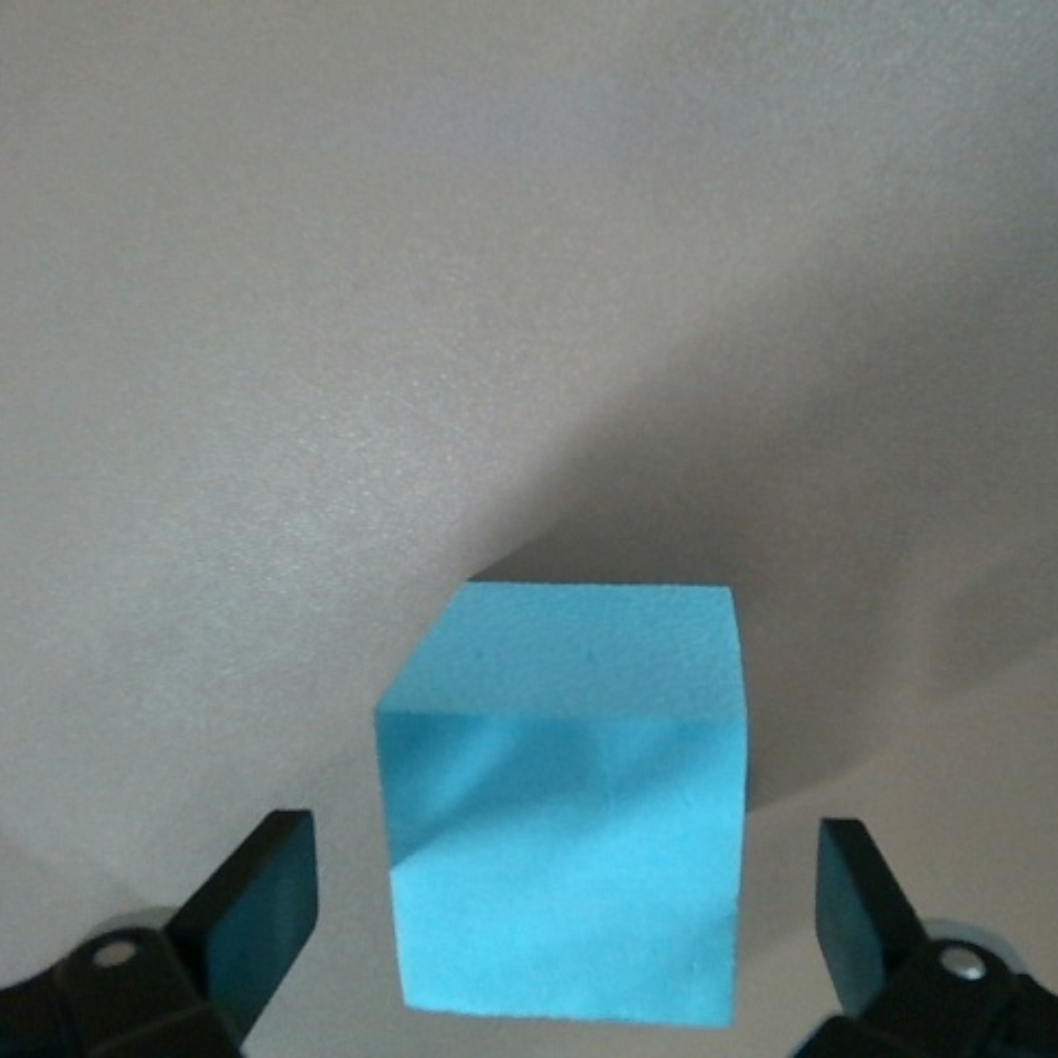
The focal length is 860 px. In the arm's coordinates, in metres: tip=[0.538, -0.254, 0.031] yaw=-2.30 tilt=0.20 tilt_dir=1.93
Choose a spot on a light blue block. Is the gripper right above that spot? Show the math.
Light blue block: pixel (571, 827)
Spot straight below the gripper: (568, 861)
Offset right in the picture ≈ 0.005 m
Offset up in the picture ≈ 0.023 m
Picture right, in the arm's axes = (cos(yaw), sin(yaw)) = (cos(-2.30), sin(-2.30)) = (-0.666, -0.746)
Picture up, in the arm's axes = (-sin(yaw), cos(yaw)) = (0.746, -0.666)
Move = offset right * picture right + offset up * picture up = 0.005 * (-0.666, -0.746) + 0.023 * (0.746, -0.666) = (0.014, -0.019) m
Target = tip + move = (0.538, -0.254) + (0.014, -0.019) = (0.552, -0.273) m
Distance to move = sqrt(0.014^2 + (-0.019)^2) = 0.024 m
Lined up (within 0.02 m)? 0.024 >= 0.02, so no
